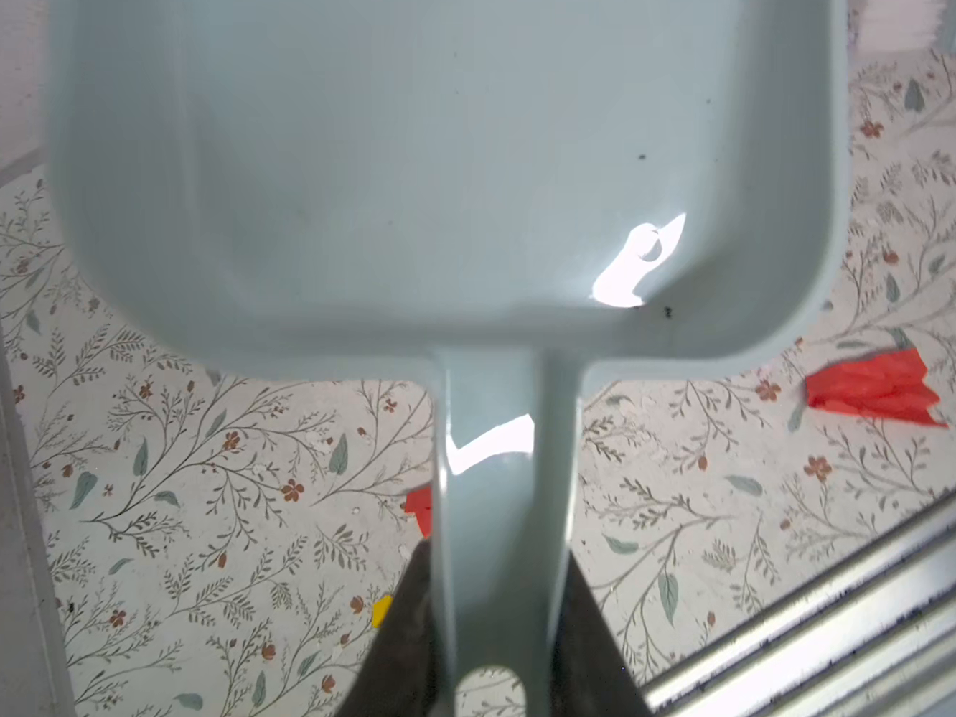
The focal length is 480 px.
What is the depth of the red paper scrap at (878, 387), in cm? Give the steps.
True span ~ 5.0 cm
Edges: (874, 417), (883, 353)
Span in the image = sqrt((883 - 874)**2 + (417 - 353)**2) = 65 px
Distance = focal length * true span / span in the image = 480 * 5.0 / 65 = 36.9 cm
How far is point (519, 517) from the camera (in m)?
0.073
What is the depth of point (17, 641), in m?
0.439
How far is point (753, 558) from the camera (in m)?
0.371
